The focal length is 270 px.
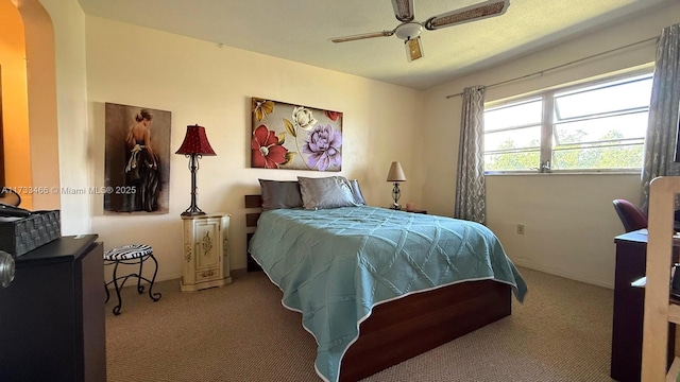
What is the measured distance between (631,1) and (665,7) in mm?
379

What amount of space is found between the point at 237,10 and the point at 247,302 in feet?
8.27

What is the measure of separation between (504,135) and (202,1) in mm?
3651

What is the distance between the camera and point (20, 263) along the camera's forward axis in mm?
622

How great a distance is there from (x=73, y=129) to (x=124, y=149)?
19.3 inches

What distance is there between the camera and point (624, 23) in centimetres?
255

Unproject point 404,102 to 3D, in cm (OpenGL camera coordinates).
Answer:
(104, 143, -443)

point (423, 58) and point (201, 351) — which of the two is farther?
point (423, 58)

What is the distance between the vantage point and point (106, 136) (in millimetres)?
2555

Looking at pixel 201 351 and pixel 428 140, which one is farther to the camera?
pixel 428 140

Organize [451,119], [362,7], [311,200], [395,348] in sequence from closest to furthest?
[395,348] < [362,7] < [311,200] < [451,119]

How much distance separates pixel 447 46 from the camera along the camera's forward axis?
3.00 m

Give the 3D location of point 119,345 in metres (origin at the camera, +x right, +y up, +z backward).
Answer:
(-1.36, -0.95, -1.69)

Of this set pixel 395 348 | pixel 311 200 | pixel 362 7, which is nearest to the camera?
pixel 395 348

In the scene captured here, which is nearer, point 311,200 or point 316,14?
point 316,14

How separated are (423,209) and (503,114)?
1.79 meters

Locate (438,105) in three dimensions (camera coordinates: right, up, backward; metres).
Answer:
(1.55, 1.35, -4.32)

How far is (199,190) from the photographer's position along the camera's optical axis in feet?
9.71

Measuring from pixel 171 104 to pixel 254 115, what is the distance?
83 centimetres

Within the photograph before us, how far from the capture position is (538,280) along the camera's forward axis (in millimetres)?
2871

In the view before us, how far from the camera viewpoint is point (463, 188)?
3820 mm

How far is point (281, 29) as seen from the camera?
8.84 feet

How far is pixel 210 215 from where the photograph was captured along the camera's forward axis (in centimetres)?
262
